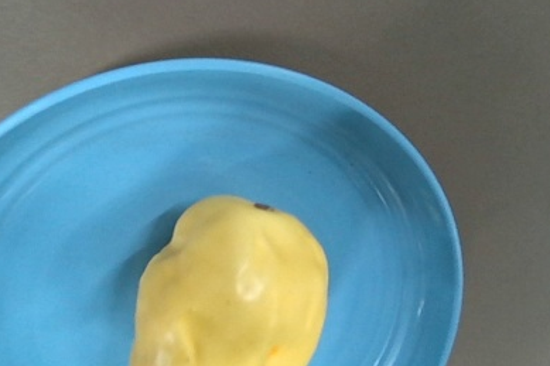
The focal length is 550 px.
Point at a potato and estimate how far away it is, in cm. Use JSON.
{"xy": [228, 325], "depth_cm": 15.6}
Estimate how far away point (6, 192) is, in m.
0.173
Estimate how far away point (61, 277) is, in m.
0.192
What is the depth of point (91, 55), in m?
0.175
